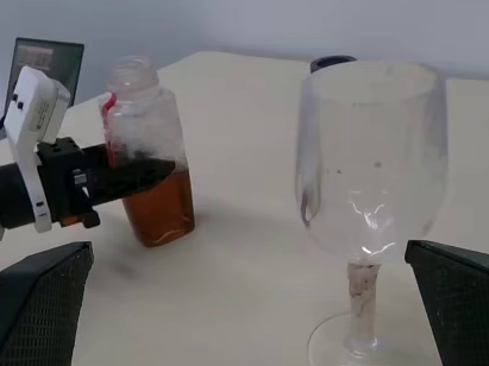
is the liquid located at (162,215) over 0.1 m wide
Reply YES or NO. NO.
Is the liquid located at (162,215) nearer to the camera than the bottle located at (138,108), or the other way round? bottle
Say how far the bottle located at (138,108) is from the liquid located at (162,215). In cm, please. 9.8
